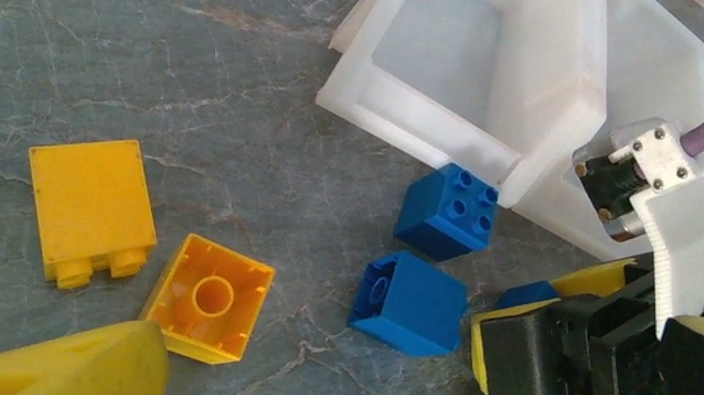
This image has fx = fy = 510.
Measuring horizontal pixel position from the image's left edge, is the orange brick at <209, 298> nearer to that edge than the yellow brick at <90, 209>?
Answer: no
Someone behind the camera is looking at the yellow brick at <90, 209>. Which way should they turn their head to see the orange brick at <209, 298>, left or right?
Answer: right
